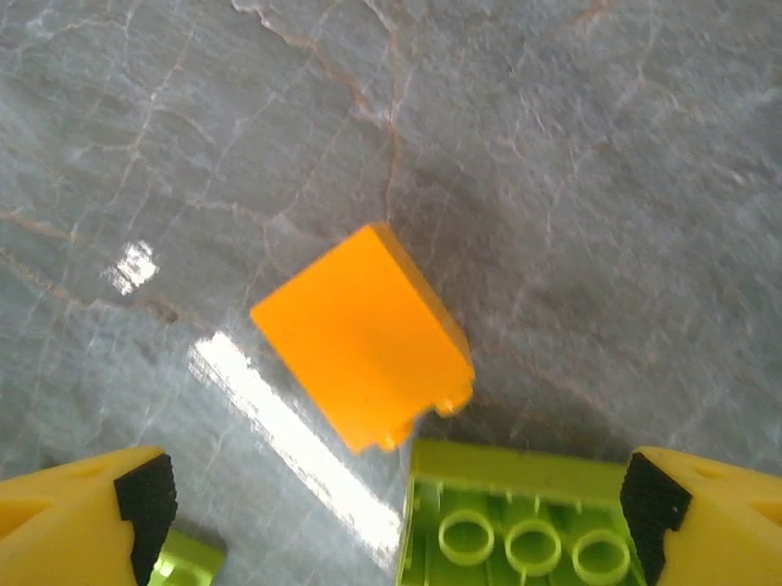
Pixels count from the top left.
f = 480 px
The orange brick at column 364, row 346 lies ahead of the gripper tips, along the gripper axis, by 0.015 metres.
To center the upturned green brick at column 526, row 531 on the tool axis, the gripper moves 0.032 metres right and 0.034 metres down.
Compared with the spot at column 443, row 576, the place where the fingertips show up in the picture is higher.
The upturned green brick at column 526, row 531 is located 0.048 metres from the end effector's fingertips.
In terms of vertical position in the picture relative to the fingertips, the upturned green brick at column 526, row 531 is further down.
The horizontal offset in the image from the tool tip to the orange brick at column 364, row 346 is 0.007 metres left.
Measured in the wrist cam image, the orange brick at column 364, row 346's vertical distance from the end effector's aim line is 0.018 metres up.
